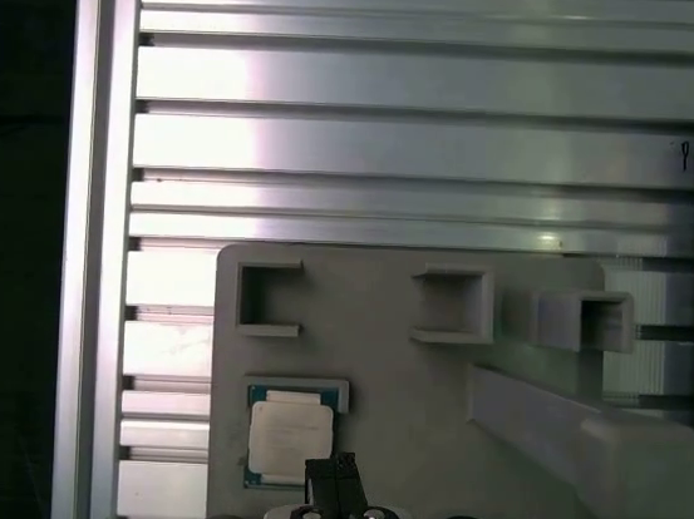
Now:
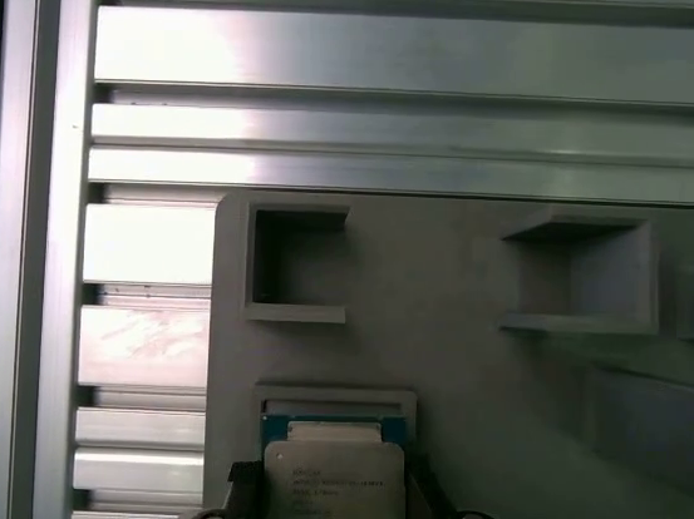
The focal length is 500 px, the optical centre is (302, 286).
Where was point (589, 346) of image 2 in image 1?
[468, 350]
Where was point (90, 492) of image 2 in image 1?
[131, 447]
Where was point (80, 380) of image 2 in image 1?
[124, 372]
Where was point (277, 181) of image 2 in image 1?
[258, 236]
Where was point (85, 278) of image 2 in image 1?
[127, 303]
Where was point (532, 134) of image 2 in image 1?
[434, 203]
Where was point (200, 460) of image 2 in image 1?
[205, 426]
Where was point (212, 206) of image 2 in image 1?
[214, 252]
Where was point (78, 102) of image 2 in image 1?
[121, 180]
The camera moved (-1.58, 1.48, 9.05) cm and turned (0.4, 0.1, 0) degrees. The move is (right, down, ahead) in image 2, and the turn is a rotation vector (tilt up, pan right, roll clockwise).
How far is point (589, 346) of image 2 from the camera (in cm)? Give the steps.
Same point in image 1: (468, 350)
Lens distortion: small
Corrected for the turn = (468, 350) rotated by (-0.4, -0.1, 0) degrees = (467, 354)
Parallax in x = 467 − 589 = -122 px
Pixels from centre = 467 − 302 = 165 px
Depth = (focal length × move right − pixels from centre × move ahead) / parallax = (500 × (-1.58) − 165 × 9.05) / (-122) = (-790 − 1493.25) / (-122) = -2283.25 / (-122) = 18.7 cm
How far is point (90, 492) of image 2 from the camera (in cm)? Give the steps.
Same point in image 1: (131, 447)
Lens distortion: small
Corrected for the turn = (131, 447) rotated by (-0.4, -0.1, 0) degrees = (130, 451)
Parallax in y = 451 − 492 = -41 px
Pixels from centre = 451 − 286 = 165 px
Depth = (focal length × move down − pixels from centre × move ahead) / parallax = (500 × 1.48 − 165 × 9.05) / (-41) = (740 − 1493.25) / (-41) = -753.25 / (-41) = 18.4 cm
